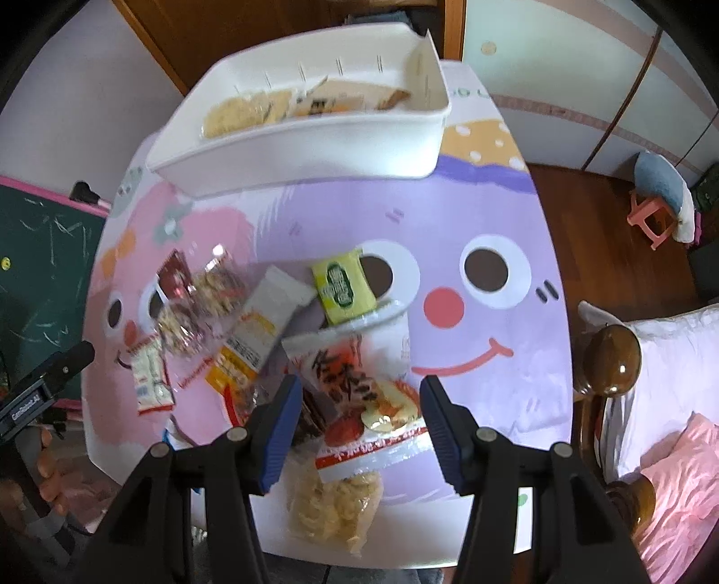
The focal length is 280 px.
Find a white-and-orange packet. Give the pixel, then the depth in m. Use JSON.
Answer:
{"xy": [265, 324], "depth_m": 0.210}

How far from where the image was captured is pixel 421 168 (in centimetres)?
22.4

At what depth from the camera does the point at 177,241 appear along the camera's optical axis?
27.4cm

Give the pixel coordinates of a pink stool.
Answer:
[656, 210]

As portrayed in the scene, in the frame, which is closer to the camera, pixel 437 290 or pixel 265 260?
pixel 437 290

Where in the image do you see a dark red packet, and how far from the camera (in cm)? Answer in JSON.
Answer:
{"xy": [175, 274], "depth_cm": 24.1}

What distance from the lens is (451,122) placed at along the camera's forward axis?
255 millimetres

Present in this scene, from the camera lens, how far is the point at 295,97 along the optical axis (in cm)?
28.9

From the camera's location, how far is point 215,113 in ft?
0.81

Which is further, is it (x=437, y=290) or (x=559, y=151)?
(x=559, y=151)

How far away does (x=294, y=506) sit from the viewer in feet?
0.56

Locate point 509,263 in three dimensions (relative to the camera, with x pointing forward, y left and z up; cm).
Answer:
(21.2, -13.0, 4.0)

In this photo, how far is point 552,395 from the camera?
18.2cm

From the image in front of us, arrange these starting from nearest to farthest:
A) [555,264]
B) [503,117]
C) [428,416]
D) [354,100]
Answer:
1. [428,416]
2. [555,264]
3. [354,100]
4. [503,117]

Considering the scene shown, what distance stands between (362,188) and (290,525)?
30.7 cm

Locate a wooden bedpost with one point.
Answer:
(613, 359)

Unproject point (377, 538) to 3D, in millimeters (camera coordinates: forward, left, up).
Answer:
(177, -14, -199)

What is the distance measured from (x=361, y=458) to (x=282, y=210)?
0.23m

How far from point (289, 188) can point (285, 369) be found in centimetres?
18.3

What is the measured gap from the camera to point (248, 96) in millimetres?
244

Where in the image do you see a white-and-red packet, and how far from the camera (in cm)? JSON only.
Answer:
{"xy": [359, 395], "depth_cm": 15.1}

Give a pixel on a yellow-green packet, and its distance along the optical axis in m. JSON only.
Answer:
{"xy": [343, 287], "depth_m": 0.211}

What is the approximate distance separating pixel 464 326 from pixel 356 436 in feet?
0.39
